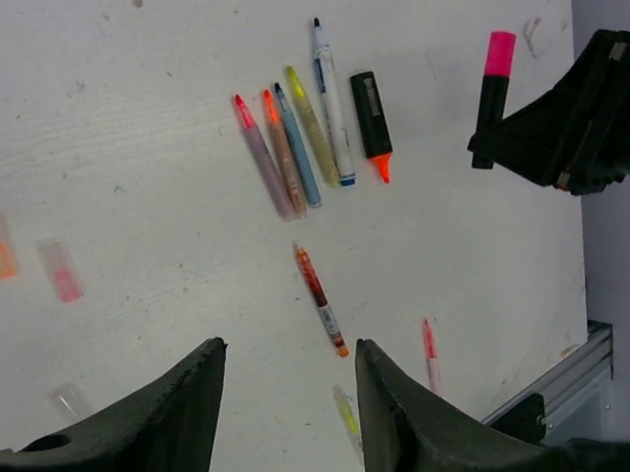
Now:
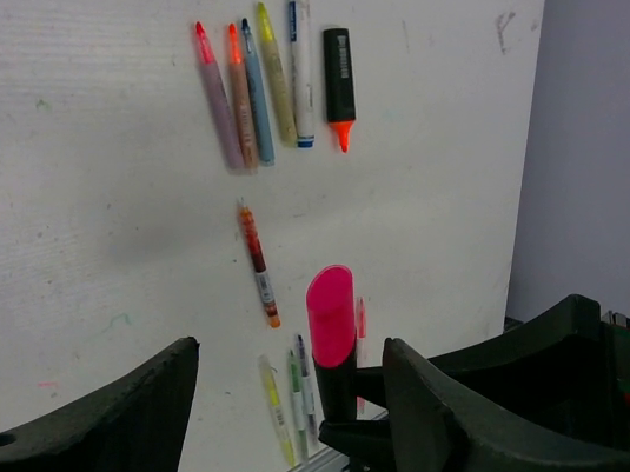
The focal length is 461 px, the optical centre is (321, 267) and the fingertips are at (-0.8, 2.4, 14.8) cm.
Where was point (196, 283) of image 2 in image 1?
[264, 323]
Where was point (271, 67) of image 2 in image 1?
[306, 120]
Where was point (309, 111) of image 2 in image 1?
[346, 151]
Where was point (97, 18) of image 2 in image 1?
[154, 110]
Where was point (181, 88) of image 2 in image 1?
[230, 153]
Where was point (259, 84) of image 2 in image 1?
[297, 136]
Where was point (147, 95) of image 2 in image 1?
[202, 165]
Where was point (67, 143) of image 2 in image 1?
[141, 217]
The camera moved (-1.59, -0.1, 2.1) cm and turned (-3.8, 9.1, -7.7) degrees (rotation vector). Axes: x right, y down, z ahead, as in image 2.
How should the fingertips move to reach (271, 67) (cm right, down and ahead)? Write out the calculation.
In image 1: (306, 120)
Lens distortion: small
Without the rotation = (306, 120) rotated by (3.8, -9.1, 7.7) degrees = (254, 77)
Disparity in x = 254 − 271 = -17 px
Pixels from centre = 254 − 321 = -67 px
Depth = (focal length × move right − pixels from centre × move ahead) ÷ disparity = (461 × (-1.59) − (-67) × 2.1) ÷ (-17) = (-732.99 − (-140.7)) ÷ (-17) = -592.29 ÷ (-17) = 34.8 cm
Right of the camera = (x − centre x) × depth ÷ focal length = (271 − 321) × 34.8 ÷ 461 = -3.8 cm
Down from the camera = (y − centre y) × depth ÷ focal length = (67 − 267) × 34.8 ÷ 461 = -15.1 cm
Offset = (right, down, depth) − fingertips = (-3.8, -15.1, 34.8) − (-0.8, 2.4, 14.8) = (-3.0, -17.5, 20.0) cm
Is that point where the fingertips would close? no
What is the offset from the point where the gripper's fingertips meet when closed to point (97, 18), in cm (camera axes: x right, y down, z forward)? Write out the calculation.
In image 1: (154, 110)
Lens distortion: small, but the shift is too small to rely on once the turn is undone
Depth ≈ 26.9 cm
Right of the camera ≈ -13.3 cm
Down from the camera ≈ -14.8 cm
Offset = (right, down, depth) − fingertips = (-13.3, -14.8, 26.9) − (-0.8, 2.4, 14.8) = (-12.5, -17.2, 12.1) cm
Is that point where the fingertips would close? no
